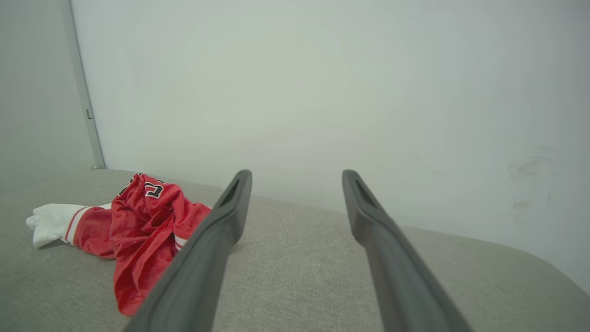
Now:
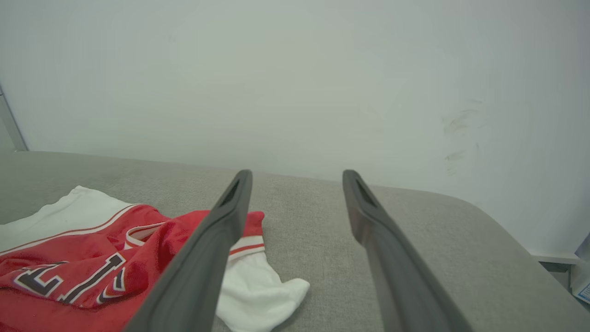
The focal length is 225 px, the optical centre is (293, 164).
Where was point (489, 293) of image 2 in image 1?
out of view
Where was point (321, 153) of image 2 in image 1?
[374, 191]
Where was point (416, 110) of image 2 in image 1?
[479, 154]
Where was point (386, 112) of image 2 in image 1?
[446, 154]
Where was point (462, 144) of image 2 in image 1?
[531, 192]
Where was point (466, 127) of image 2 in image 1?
[535, 175]
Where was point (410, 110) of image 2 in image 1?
[473, 153]
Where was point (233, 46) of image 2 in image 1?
[296, 88]
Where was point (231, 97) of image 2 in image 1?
[289, 132]
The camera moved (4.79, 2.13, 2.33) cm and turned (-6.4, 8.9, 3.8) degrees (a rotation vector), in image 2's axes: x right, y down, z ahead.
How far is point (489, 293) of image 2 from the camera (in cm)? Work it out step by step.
In image 1: out of view, so can't triangulate
Depth by eye ≈ 23.8 cm
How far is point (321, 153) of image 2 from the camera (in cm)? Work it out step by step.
In image 1: (374, 191)
Lens distortion: small
Without the rotation = (374, 191) rotated by (6.4, -8.9, -3.8) degrees = (337, 161)
Disparity in x = 337 - 321 = 16 px
Pixels from centre = 337 - 293 = 44 px
Depth = (focal length · move right - pixels from centre · move ahead) / disparity = (225 · 4.79 - 44 · 2.33) / 16 = (1077.75 - 102.52) / 16 = 975.23 / 16 = 61.0 cm
